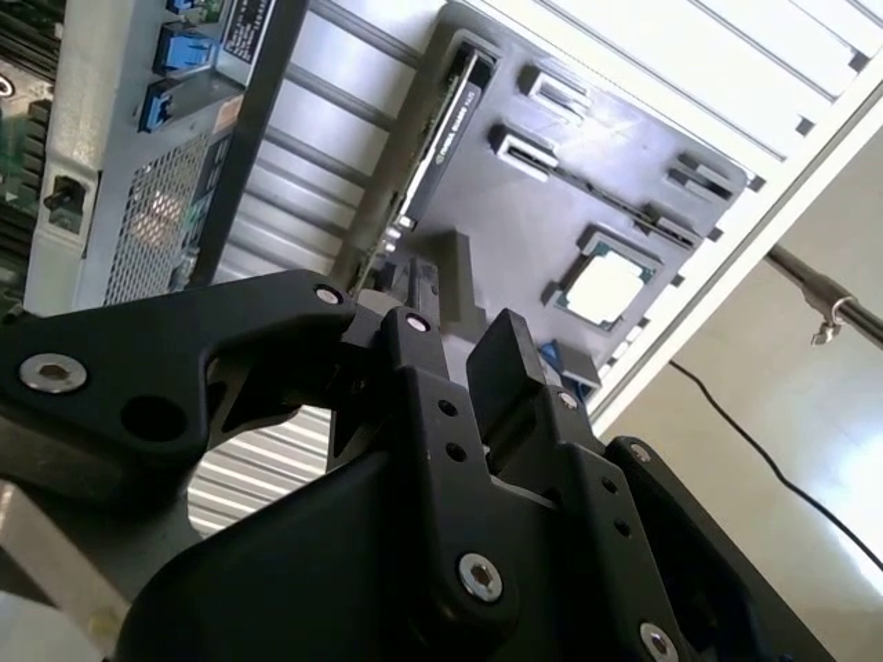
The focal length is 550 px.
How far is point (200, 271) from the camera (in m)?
0.36
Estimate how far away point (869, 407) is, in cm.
155.8
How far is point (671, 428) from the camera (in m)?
1.57
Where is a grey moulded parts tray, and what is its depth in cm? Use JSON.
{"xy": [519, 173], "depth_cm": 34.1}
